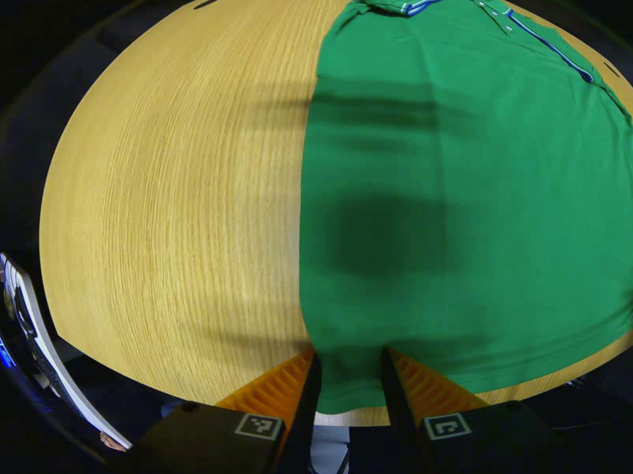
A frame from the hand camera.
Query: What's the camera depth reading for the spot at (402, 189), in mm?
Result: 128 mm
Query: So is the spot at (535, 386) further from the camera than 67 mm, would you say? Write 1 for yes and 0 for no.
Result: 1
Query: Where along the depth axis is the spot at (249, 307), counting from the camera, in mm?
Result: 141 mm
